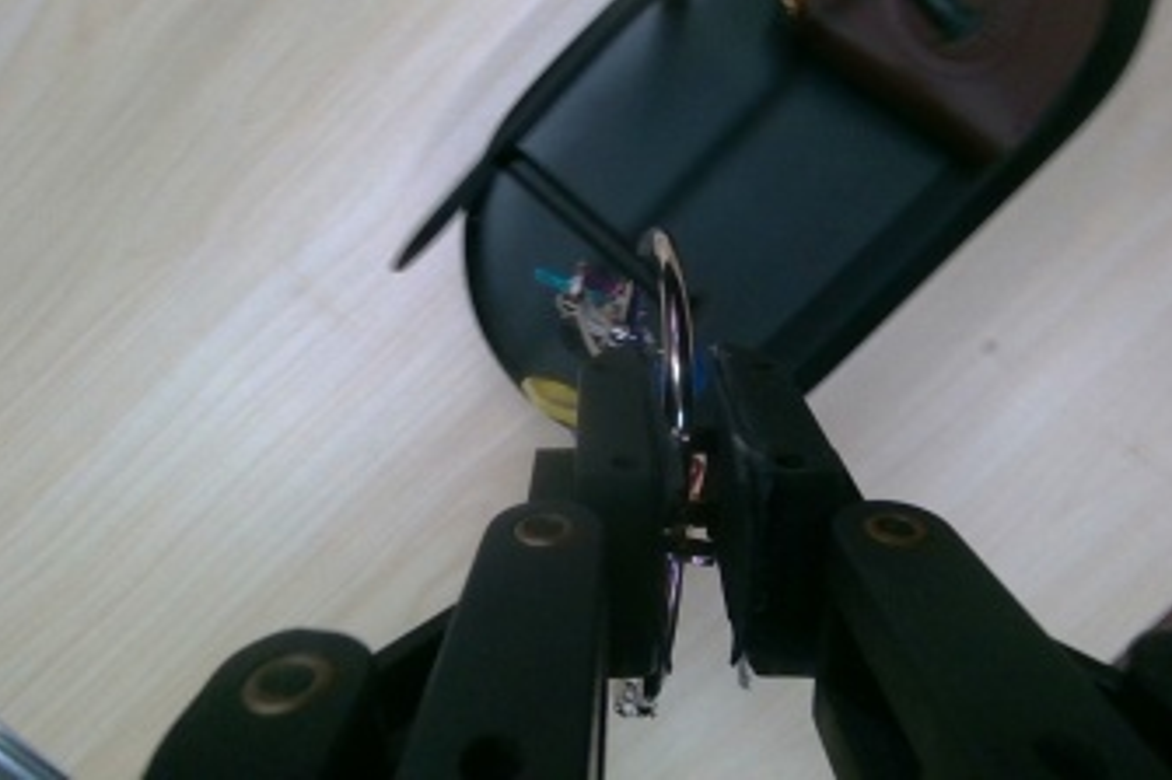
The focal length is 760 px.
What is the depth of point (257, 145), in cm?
28.8
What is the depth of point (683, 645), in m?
0.329
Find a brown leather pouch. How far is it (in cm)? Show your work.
Position in the image: (953, 22)
Edge pixels: (816, 50), (1089, 50)
Span in the image = 1089 - 816 = 273 px
Physical span ≈ 10.1 cm
Distance from the camera = focal length · physical span / span in the image = 760 · 10.1 / 273 = 28.1 cm
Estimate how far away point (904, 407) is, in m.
0.321
